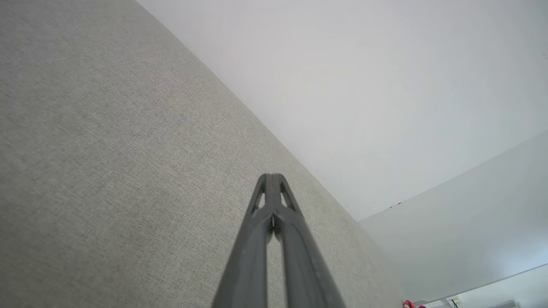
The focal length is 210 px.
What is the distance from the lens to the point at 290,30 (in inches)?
21.11

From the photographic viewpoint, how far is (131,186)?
0.176 m

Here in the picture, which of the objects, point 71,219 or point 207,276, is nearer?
point 71,219

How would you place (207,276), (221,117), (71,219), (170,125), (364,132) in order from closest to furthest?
1. (71,219)
2. (207,276)
3. (170,125)
4. (221,117)
5. (364,132)

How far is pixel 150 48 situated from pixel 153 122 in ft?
0.510

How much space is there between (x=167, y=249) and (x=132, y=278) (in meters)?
0.030

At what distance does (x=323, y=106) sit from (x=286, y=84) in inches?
5.05

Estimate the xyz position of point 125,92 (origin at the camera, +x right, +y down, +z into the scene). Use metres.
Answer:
(-0.161, -0.058, 0.227)

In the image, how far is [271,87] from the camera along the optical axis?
616 mm

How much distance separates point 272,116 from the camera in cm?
66.0

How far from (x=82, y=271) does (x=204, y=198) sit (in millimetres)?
110

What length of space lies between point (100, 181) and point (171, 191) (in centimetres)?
5.6

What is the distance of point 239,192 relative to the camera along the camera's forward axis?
265 millimetres

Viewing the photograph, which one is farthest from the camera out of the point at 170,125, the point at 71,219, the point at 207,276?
the point at 170,125

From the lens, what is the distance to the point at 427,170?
72.3 centimetres

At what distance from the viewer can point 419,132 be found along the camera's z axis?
2.141ft

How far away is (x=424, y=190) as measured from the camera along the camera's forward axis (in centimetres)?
77.1

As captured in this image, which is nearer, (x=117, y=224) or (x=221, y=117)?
(x=117, y=224)

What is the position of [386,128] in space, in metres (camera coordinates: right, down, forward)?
(0.356, -0.051, 0.655)

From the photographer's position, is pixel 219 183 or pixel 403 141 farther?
pixel 403 141

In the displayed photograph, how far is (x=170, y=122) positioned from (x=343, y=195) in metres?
0.723

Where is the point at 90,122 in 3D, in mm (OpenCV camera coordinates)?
(-160, -19, 180)

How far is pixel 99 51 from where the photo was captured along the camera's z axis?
0.236m
